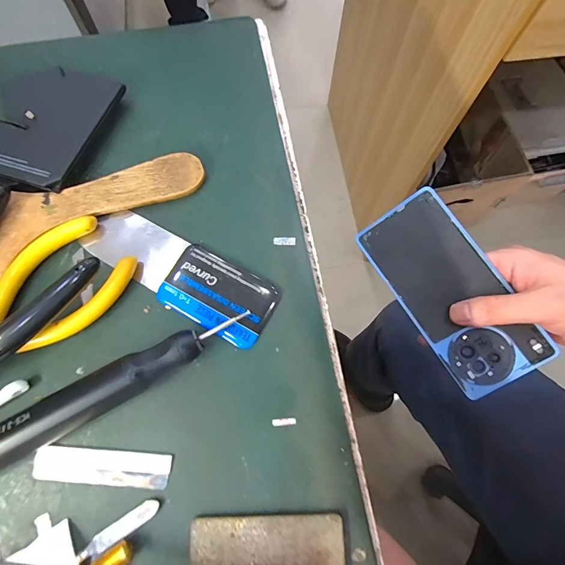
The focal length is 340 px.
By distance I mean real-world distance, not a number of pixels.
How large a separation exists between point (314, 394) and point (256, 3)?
1.53 meters

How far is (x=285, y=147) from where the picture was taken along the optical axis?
199 mm

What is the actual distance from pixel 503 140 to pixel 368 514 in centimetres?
95.9

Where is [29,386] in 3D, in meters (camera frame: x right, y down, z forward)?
(-0.114, 0.047, 0.155)

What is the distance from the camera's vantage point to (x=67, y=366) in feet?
0.52

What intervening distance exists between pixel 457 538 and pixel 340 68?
46.52 inches

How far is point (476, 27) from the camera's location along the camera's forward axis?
0.42 metres

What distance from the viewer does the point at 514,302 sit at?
24.3 cm

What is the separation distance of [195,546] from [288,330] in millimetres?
93

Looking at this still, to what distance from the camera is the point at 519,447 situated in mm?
386

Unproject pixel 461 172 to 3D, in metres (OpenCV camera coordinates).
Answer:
(0.519, -0.318, 0.993)

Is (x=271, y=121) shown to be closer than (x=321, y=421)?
No

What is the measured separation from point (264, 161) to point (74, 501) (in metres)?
0.18

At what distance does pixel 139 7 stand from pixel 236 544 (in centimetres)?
204.6

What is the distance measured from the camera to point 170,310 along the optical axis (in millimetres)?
167

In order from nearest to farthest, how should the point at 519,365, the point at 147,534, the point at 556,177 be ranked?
1. the point at 147,534
2. the point at 519,365
3. the point at 556,177

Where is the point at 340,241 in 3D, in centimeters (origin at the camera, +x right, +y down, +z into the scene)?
(17.3, -12.3, 102.2)

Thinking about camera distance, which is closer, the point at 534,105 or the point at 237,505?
the point at 237,505

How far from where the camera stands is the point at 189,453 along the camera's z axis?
0.488 ft

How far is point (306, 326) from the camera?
166 mm

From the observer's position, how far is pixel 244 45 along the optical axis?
223 millimetres

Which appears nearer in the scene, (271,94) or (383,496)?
(271,94)

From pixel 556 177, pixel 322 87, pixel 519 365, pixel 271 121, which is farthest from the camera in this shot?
pixel 322 87
